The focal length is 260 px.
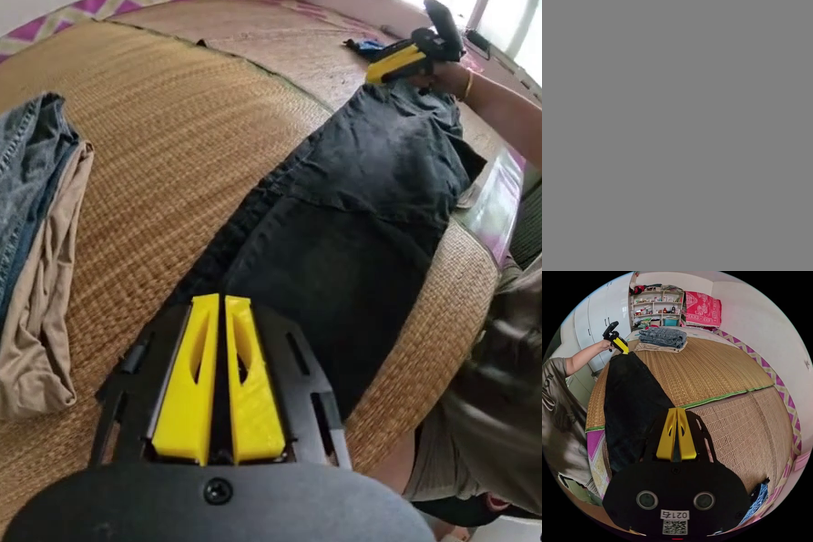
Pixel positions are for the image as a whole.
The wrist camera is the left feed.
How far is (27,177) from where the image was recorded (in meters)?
0.262

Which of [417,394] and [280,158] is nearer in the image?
[417,394]

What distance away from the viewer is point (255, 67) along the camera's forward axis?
654 mm

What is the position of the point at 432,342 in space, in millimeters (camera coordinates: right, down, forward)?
(256, 103, 354)

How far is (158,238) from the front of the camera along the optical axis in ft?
1.161

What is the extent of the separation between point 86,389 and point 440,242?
0.647 meters

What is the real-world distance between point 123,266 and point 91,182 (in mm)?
202

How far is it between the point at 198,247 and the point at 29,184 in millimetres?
284

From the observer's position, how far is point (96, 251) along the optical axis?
1.075 ft

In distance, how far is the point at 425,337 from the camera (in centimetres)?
35.6

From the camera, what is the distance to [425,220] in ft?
1.423

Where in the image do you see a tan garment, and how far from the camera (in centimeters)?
[40,323], 25.1 centimeters

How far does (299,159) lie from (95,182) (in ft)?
1.237

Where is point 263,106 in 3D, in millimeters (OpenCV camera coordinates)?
(-3, -387, 545)

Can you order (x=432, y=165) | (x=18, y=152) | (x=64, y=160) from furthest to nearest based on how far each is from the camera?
(x=432, y=165), (x=64, y=160), (x=18, y=152)

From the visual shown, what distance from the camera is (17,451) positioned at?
0.588 ft

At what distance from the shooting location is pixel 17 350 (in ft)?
0.691

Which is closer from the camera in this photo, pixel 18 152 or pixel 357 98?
pixel 18 152
